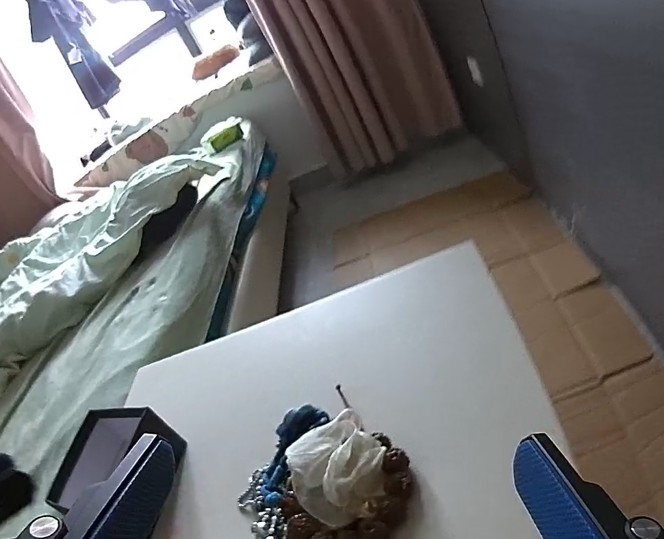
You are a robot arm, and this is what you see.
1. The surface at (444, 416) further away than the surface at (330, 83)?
No
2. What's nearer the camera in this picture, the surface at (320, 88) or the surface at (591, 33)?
The surface at (591, 33)
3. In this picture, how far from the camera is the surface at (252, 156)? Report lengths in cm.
140.5 cm
